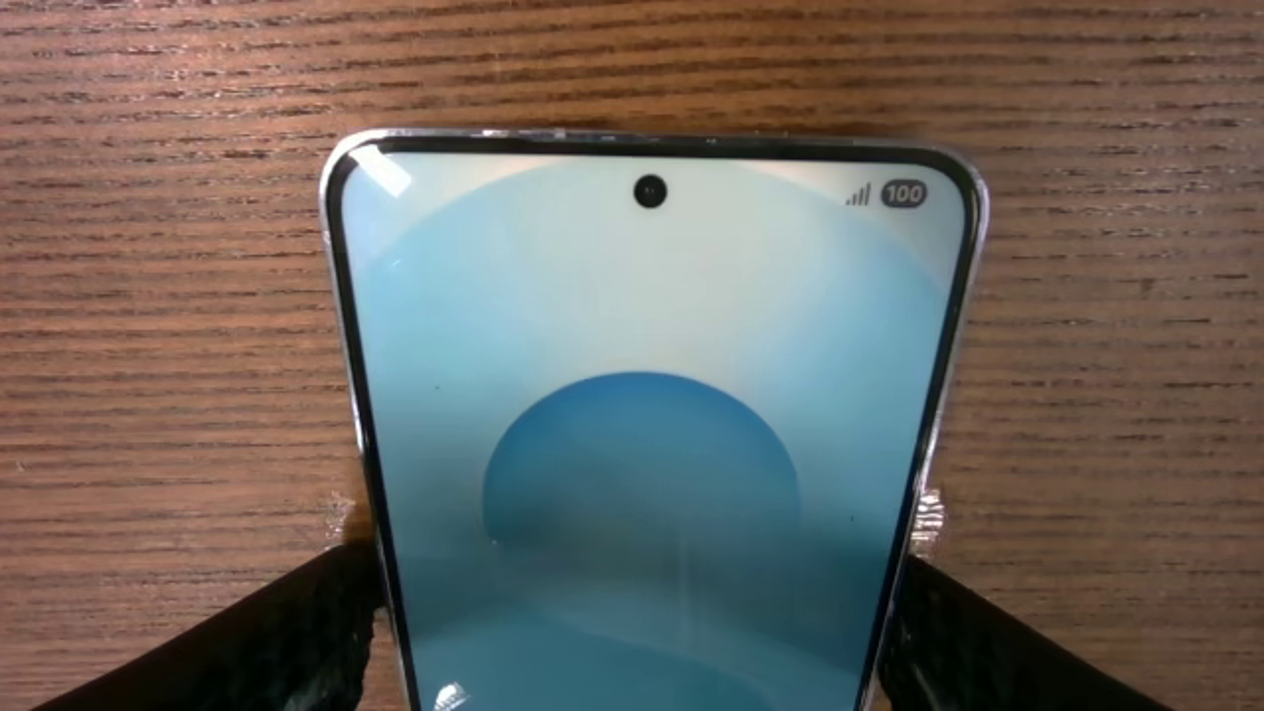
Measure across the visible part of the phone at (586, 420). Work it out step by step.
Physical size ~ 7.1 cm
Edges: (356, 420), (937, 420)
Apparent size = 937 - 356 = 581 px
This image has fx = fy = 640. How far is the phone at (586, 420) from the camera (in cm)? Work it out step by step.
Distance = focal length * physical size / apparent size = 640 * 7.1 / 581 = 7.8 cm
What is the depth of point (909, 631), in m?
0.089
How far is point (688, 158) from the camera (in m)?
0.066
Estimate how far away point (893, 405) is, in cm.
7.6
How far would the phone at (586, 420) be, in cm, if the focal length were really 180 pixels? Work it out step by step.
Distance = focal length * physical size / apparent size = 180 * 7.1 / 581 = 2.2 cm
